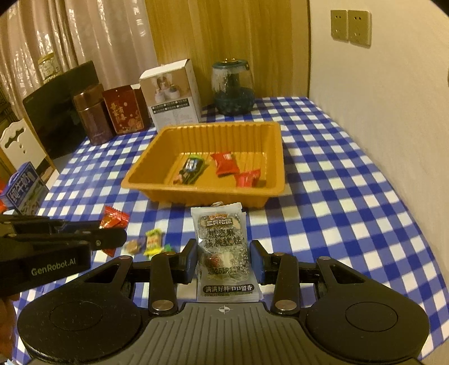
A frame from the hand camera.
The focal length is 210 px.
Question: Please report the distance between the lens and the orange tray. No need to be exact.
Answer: approx. 45cm

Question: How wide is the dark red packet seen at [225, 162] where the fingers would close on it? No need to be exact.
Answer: approx. 4cm

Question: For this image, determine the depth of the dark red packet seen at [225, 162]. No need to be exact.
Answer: approx. 41cm

